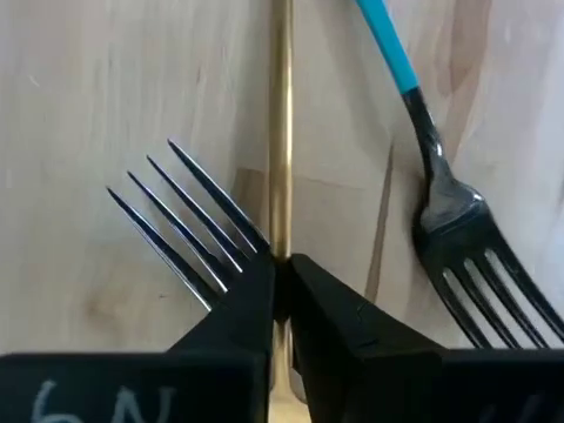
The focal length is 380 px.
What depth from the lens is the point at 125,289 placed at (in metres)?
0.104

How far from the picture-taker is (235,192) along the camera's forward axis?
0.105m

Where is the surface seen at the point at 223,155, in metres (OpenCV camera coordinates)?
(-0.016, -0.015, 0.104)

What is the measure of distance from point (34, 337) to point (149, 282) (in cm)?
3.6

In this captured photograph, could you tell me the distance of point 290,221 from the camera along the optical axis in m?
0.106

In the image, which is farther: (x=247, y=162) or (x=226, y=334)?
(x=247, y=162)

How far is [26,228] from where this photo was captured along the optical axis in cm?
9.9

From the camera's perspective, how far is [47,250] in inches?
3.95

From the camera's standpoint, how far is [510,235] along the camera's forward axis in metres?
0.118

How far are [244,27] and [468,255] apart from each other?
0.088 meters

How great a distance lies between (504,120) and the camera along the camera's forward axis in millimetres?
115

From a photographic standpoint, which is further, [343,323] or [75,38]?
[75,38]

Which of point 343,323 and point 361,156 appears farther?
point 361,156

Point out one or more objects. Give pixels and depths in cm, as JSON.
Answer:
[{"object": "glossy gold metal fork", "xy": [281, 140], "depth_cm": 10.5}]

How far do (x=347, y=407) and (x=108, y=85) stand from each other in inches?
3.72

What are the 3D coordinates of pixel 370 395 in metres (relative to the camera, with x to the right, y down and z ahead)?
(0.013, 0.027, 0.057)

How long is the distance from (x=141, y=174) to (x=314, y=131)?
0.049 m

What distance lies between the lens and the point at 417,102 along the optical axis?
107mm
